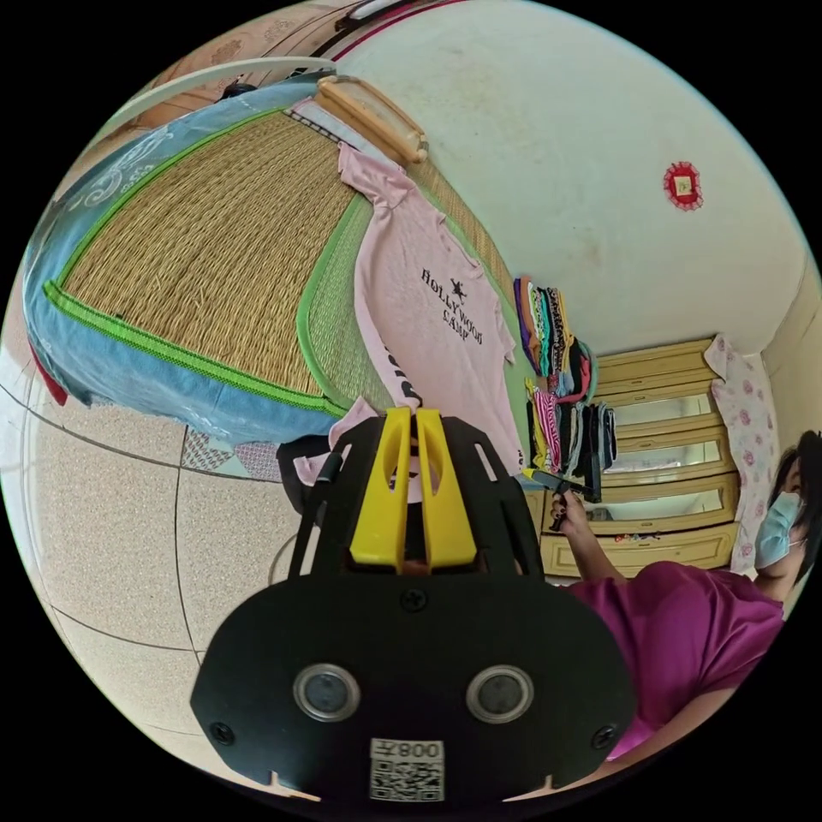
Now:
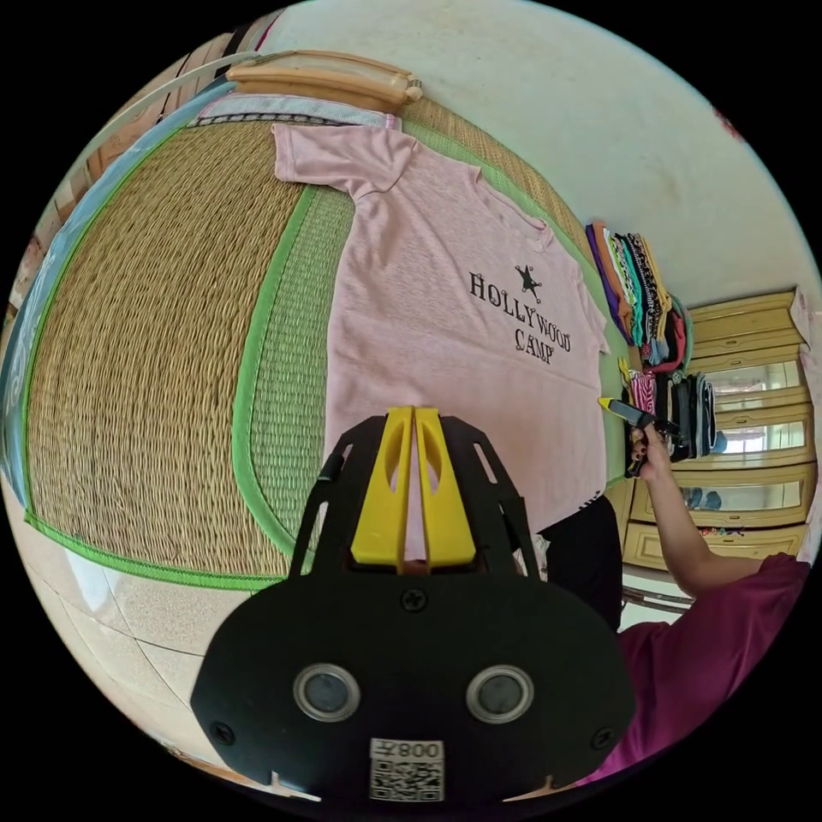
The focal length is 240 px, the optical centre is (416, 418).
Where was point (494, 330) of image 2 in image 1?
[433, 309]
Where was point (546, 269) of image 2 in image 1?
[473, 290]
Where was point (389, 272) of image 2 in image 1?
[384, 255]
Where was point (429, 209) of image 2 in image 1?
[409, 231]
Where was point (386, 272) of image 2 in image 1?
[382, 255]
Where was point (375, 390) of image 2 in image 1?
[370, 304]
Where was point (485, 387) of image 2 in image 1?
[424, 335]
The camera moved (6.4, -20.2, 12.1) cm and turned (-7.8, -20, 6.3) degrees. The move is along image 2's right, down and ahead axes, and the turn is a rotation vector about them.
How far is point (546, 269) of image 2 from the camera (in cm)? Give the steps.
Match in image 1: (473, 290)
Lens distortion: too large to triangulate
Estimated depth ≈ 43.6 cm
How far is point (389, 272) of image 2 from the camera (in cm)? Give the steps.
Match in image 1: (384, 255)
Lens distortion: too large to triangulate
Estimated depth ≈ 23.5 cm
